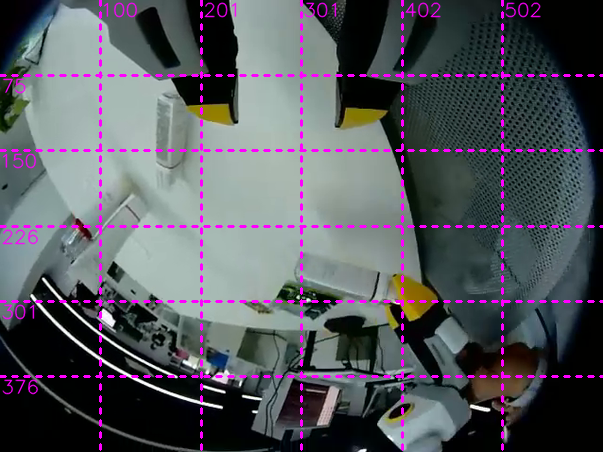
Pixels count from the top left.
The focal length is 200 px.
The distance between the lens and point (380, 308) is 37.3 cm.
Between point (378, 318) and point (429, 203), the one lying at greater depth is point (378, 318).
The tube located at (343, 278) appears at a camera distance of 18.3 cm.
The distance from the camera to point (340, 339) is 170.1 cm.
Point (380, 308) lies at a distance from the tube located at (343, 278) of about 26.0 cm.
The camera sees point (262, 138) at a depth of 17.1 cm.
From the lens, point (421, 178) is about 17.8 cm away.
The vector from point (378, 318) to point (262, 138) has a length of 44.2 cm.
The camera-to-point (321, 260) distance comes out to 19.6 cm.
